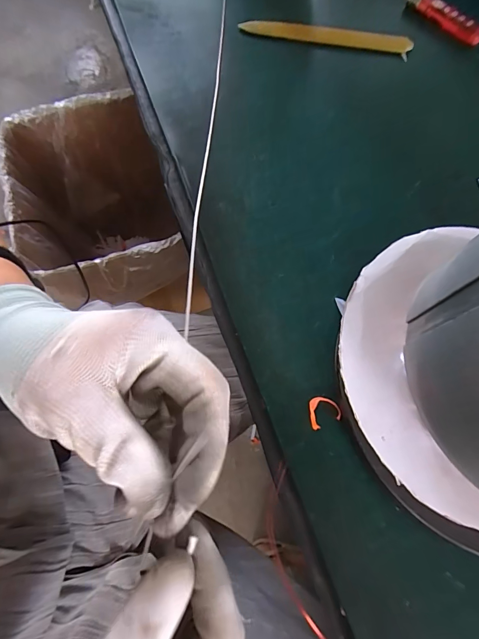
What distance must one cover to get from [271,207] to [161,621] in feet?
0.861

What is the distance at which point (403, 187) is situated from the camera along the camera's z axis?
0.297 m

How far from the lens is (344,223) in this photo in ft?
0.936

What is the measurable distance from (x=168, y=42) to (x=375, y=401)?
1.254 feet

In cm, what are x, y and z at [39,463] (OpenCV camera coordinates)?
(-14.1, 10.1, 24.6)

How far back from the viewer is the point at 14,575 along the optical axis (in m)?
0.219

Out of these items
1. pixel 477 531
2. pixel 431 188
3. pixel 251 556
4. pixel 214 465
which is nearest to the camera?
pixel 214 465

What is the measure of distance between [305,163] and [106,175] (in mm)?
706

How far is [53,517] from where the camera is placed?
24.0cm

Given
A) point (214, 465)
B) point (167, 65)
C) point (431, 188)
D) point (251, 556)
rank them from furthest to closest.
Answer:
point (251, 556), point (167, 65), point (431, 188), point (214, 465)

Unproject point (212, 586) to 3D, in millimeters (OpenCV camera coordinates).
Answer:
(-12, 117, 159)

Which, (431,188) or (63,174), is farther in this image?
(63,174)

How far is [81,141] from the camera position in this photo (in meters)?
0.763

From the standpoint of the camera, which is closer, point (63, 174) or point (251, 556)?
point (251, 556)

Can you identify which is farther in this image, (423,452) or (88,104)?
(88,104)

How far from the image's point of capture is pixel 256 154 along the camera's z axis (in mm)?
304

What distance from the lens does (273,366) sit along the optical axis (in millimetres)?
241

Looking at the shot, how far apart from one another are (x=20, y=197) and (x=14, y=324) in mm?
633

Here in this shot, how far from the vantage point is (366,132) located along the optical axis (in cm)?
31.7

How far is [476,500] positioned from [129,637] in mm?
193

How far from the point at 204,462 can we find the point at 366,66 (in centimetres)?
38.9

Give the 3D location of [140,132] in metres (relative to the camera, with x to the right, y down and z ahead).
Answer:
(-0.216, -0.407, 0.750)

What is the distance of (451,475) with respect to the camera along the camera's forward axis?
0.215m
